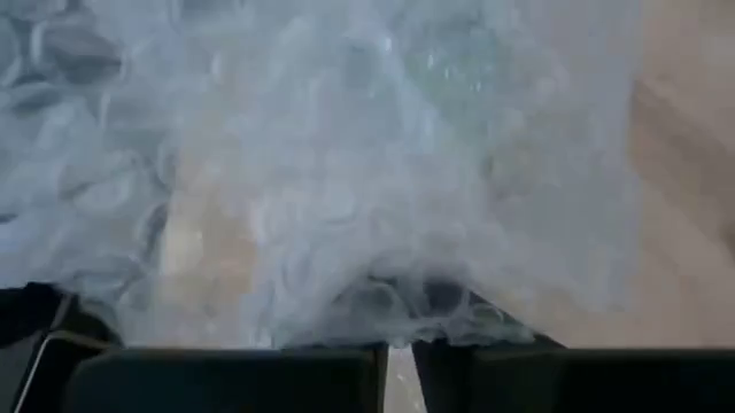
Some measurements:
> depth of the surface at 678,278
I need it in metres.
Roughly 0.138 m from the viewpoint.
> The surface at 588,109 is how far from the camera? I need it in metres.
0.199 m.
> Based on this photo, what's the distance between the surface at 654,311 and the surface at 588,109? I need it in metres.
I get 0.112 m.
